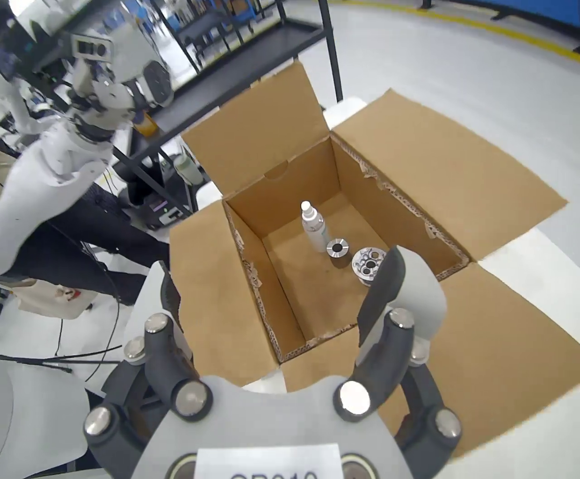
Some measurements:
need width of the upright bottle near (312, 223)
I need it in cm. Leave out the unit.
3.8
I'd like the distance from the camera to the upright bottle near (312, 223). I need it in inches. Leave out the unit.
14.4
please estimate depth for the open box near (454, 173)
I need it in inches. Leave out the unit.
10.1
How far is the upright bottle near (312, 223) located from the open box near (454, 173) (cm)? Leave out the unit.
20.4
